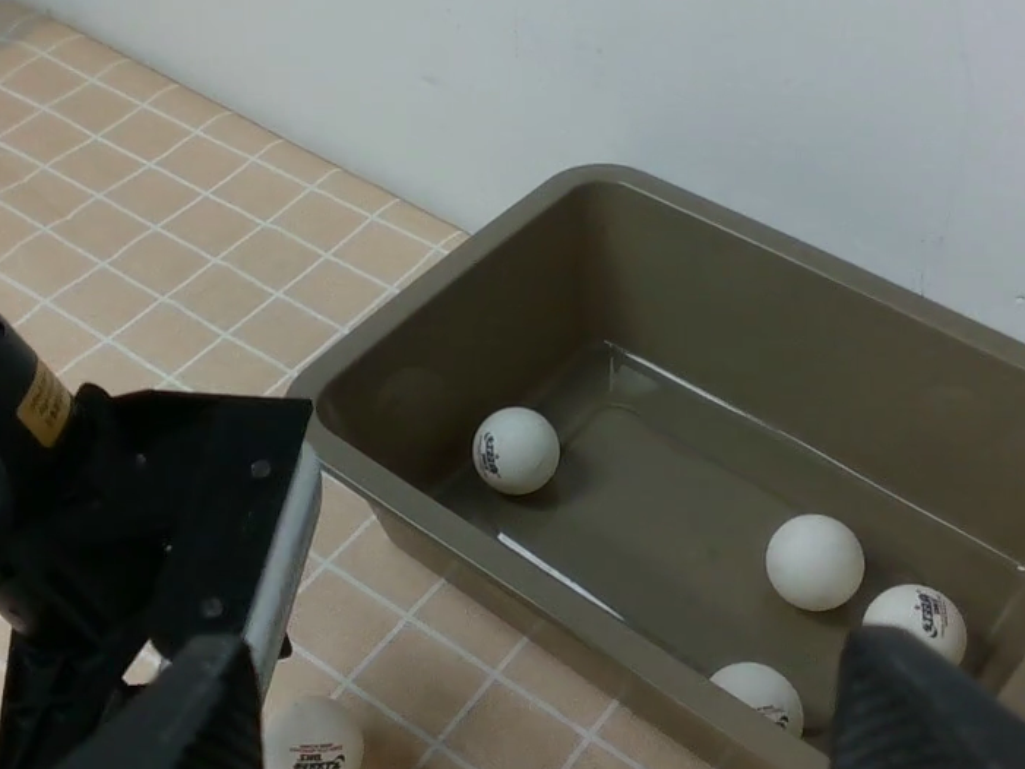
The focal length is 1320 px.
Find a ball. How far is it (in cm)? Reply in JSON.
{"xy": [818, 562], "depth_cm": 54.2}
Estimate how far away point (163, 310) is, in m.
0.713
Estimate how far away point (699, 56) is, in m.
0.579
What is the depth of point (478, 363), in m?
0.623
